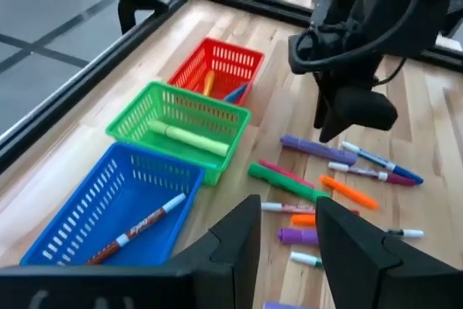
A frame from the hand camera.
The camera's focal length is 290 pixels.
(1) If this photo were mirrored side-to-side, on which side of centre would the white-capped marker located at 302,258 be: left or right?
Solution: left
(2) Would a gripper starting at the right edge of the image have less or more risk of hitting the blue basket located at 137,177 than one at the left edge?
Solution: less
